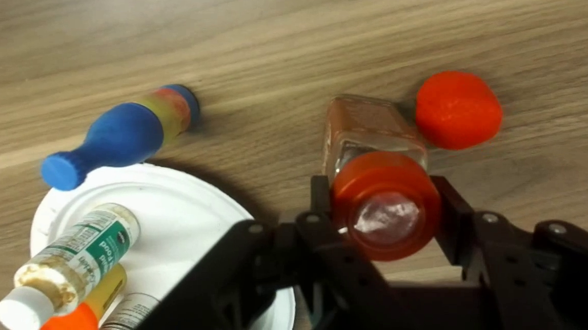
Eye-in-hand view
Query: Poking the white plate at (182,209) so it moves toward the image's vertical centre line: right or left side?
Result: left
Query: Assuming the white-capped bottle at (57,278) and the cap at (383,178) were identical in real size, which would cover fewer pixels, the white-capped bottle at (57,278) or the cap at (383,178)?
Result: the white-capped bottle
